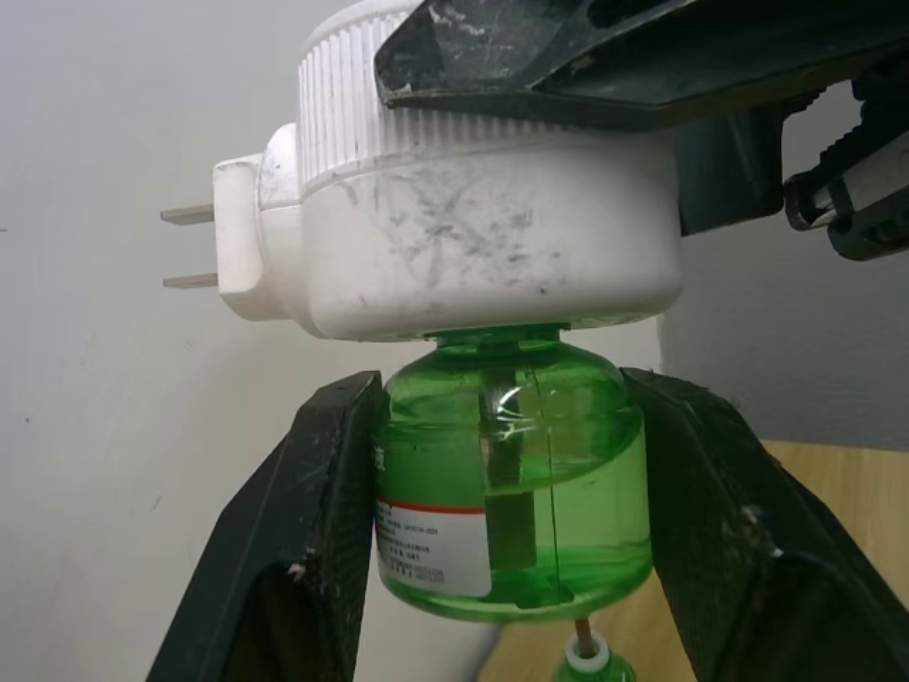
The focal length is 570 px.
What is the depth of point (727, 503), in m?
0.062
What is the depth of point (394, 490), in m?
0.077
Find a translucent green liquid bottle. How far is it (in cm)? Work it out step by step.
Location: (513, 476)
Endpoints: (378, 483), (644, 466)
Size in pixels = √((644 − 378)² + (483 − 466)²) = 267 px
Real size ≈ 3.7 cm
Depth = focal length × real size ÷ size in pixels = 570 × 3.7 ÷ 267 = 7.9 cm
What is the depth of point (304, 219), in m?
0.075
